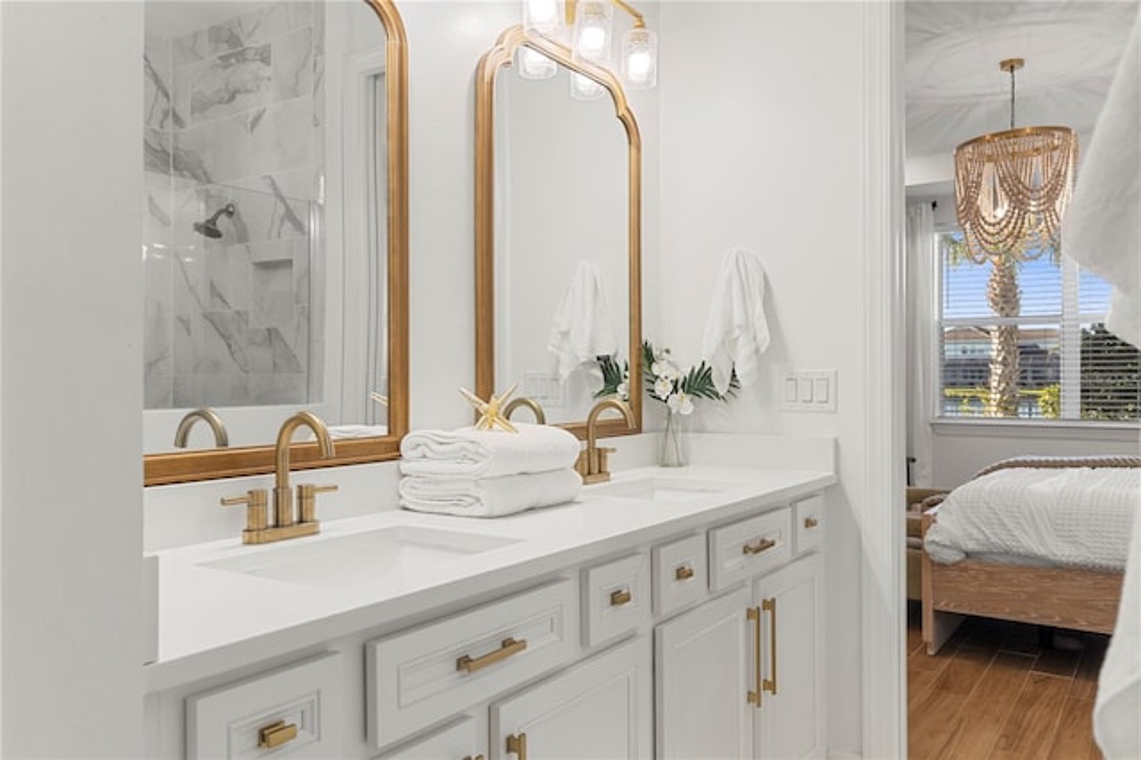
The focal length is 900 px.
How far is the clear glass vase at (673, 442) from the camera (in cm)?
268.6
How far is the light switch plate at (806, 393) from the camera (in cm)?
254.1
